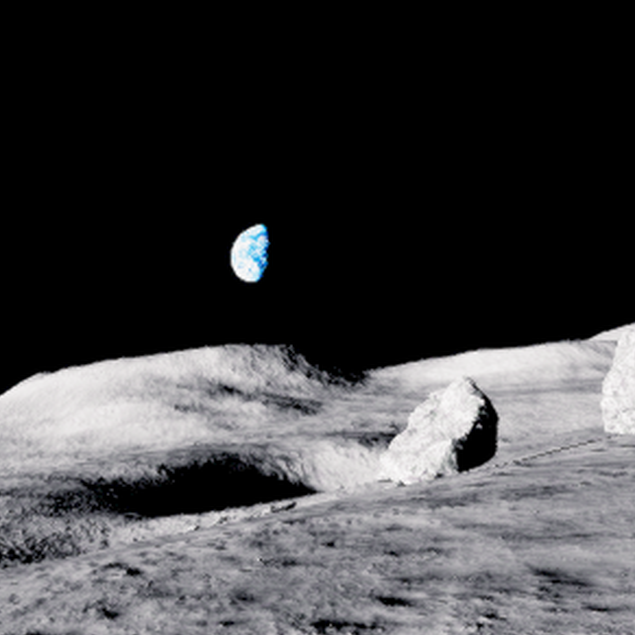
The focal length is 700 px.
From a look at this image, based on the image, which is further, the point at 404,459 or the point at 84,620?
the point at 404,459

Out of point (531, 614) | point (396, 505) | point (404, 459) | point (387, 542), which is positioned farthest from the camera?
point (404, 459)

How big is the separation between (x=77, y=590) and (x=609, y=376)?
35545 mm

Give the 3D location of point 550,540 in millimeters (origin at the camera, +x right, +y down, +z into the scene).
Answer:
(3474, 3468, 11215)

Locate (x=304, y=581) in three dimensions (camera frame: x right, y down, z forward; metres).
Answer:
(-0.26, 4.00, 10.42)

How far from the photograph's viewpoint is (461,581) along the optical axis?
9159 mm

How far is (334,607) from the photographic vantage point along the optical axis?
338 inches

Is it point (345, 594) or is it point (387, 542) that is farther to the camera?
point (387, 542)

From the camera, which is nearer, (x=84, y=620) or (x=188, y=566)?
(x=84, y=620)

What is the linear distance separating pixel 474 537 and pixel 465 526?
131cm

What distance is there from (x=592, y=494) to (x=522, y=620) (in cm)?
857

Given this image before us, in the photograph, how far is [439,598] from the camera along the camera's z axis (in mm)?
8421

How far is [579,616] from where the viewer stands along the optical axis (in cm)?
719

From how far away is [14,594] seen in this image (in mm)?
13094

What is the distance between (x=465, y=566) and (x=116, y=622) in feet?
16.0

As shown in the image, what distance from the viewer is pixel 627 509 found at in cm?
1299

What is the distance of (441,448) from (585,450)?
38.6 ft

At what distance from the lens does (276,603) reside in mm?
9198

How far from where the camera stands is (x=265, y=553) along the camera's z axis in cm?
1362

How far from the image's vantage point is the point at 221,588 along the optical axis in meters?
10.7

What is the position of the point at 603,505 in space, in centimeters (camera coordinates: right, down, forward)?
(516, 355, 1371)

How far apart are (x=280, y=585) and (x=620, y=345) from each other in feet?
128

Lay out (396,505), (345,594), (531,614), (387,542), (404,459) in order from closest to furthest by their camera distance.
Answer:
(531,614) < (345,594) < (387,542) < (396,505) < (404,459)
